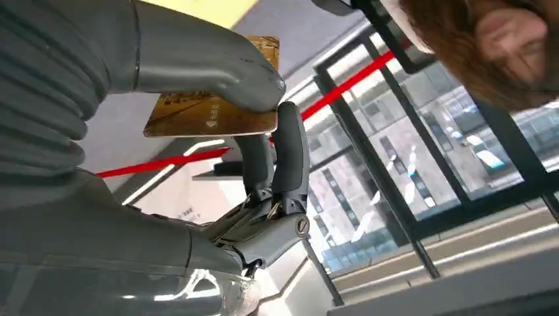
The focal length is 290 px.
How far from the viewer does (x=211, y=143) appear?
3.41 metres

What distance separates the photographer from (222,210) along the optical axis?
3.44 m

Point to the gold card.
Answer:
(213, 106)

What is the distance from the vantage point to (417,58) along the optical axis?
3.551 ft
